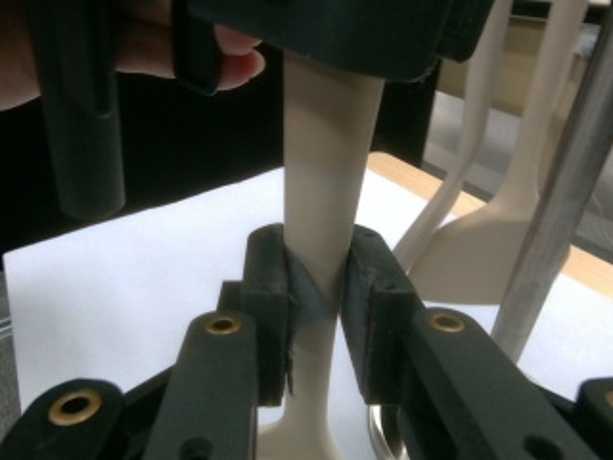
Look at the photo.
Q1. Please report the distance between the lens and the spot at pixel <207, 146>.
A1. 1012 mm

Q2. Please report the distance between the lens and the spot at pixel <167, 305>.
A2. 407 mm

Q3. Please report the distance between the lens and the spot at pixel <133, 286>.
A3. 428 mm

